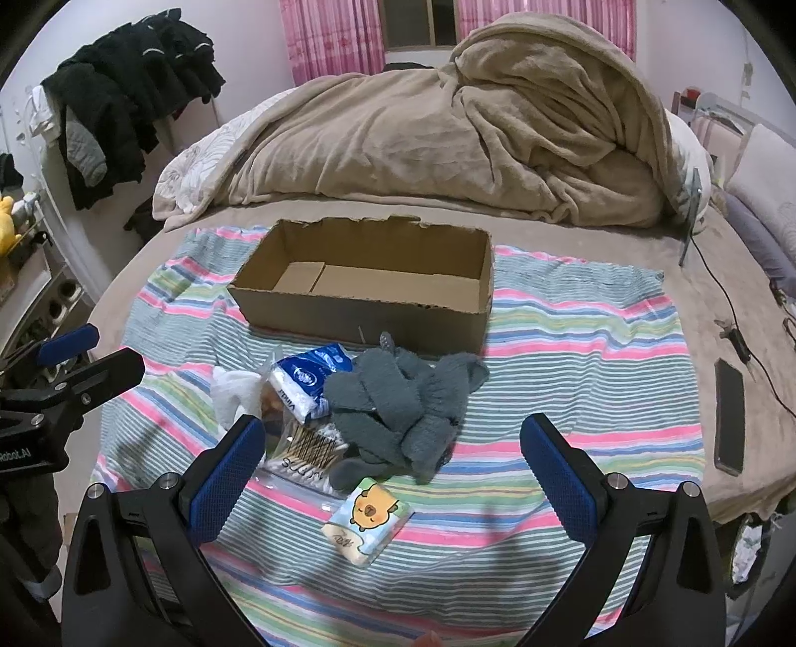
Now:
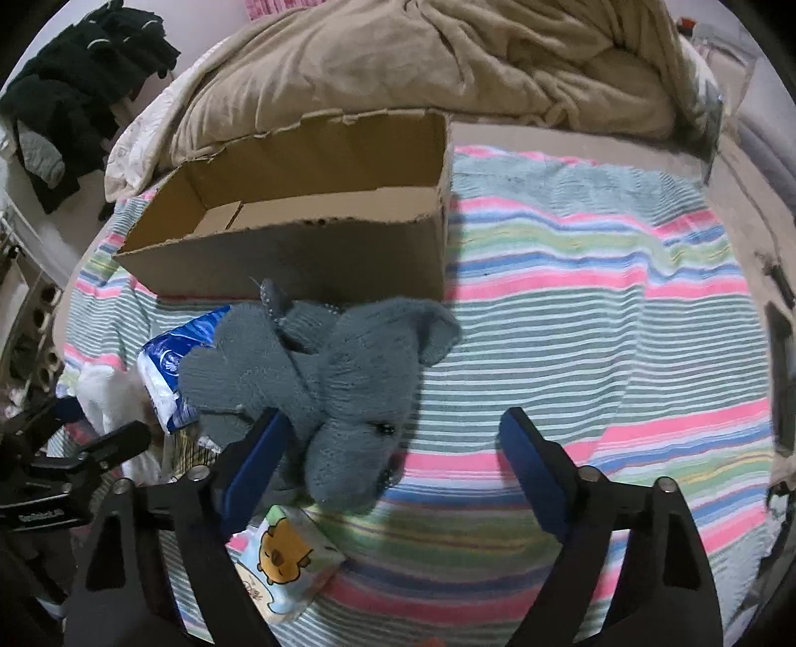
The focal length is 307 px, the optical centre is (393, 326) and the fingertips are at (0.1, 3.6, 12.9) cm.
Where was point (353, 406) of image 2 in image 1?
[442, 407]
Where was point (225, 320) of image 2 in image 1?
[364, 356]
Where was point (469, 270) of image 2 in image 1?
[495, 338]
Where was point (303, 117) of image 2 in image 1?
[391, 216]
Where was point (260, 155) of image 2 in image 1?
[351, 233]
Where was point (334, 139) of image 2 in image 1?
[409, 235]
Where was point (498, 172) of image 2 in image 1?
[514, 269]
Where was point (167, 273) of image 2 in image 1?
[276, 312]
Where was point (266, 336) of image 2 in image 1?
[393, 368]
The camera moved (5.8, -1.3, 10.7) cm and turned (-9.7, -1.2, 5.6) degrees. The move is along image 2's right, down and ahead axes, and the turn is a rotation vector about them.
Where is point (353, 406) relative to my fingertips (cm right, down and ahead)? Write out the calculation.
Same point in image 1: (442, 407)
Lens distortion: small
With the camera's turn undone = (442, 407) rotated by (9.7, 1.2, -5.6) degrees = (452, 348)
Disparity in x = 452 - 353 = 99 px
Pixels from centre = 452 - 393 = 59 px
Depth = (focal length × move right - pixels from centre × move ahead) / disparity = (307 × 5.8 - 59 × 10.7) / 99 = (1780.6 - 631.3) / 99 = 1149.3 / 99 = 11.6 cm
Right of the camera = (x - centre x) × depth / focal length = (353 - 393) × 11.6 / 307 = -1.5 cm
Down from the camera = (y - centre y) × depth / focal length = (406 - 326) × 11.6 / 307 = 3.0 cm
From the fingertips = (right, down, depth) - fingertips = (-1.5, 3.0, 11.6) - (0.1, 3.6, 12.9) = (-1.6, -0.6, -1.3) cm
If I closed now, would that point be between the fingertips? yes
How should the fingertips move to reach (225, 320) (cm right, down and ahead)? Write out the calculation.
Same point in image 1: (364, 356)
Lens distortion: too large to triangulate
Depth by eye ≈ 11.7 cm
Right of the camera ≈ -7.2 cm
Down from the camera ≈ -0.2 cm
From the fingertips = (right, down, depth) - fingertips = (-7.2, -0.2, 11.7) - (0.1, 3.6, 12.9) = (-7.3, -3.8, -1.2) cm
If I closed now, would that point be between the fingertips? no
